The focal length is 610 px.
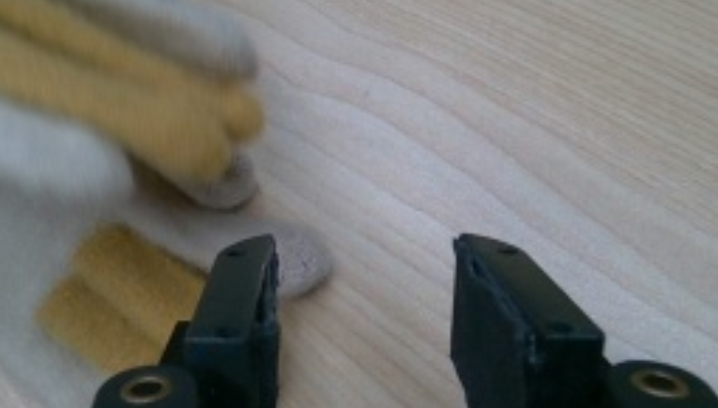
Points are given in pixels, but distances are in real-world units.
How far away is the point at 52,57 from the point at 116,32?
0.020 m

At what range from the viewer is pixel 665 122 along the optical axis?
180 mm

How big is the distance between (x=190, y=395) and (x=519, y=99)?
0.493 feet

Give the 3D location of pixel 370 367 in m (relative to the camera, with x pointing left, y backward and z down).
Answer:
(-0.003, -0.155, 0.042)

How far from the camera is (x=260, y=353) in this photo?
73mm

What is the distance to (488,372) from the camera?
0.272 ft

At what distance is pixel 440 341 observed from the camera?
0.156 meters

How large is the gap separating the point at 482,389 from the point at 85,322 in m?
0.120

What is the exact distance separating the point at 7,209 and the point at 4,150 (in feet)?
0.256

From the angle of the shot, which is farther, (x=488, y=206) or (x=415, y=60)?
(x=415, y=60)

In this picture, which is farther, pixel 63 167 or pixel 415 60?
pixel 415 60

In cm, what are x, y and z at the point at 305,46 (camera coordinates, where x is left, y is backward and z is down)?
(1.9, -21.0, -5.3)

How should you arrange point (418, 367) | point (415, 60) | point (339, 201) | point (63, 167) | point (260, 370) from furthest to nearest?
point (415, 60) > point (339, 201) > point (418, 367) > point (63, 167) > point (260, 370)

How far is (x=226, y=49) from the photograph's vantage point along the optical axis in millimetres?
149

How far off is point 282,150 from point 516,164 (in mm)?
70

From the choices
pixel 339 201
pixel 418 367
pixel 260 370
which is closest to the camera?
pixel 260 370

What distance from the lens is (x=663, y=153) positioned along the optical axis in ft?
0.575

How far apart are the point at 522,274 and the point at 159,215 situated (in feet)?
0.381

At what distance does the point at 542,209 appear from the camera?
17.1cm

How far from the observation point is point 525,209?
6.76 inches

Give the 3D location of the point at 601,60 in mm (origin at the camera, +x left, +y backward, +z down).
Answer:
(-72, -192, -43)

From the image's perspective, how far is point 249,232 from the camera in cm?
17.5
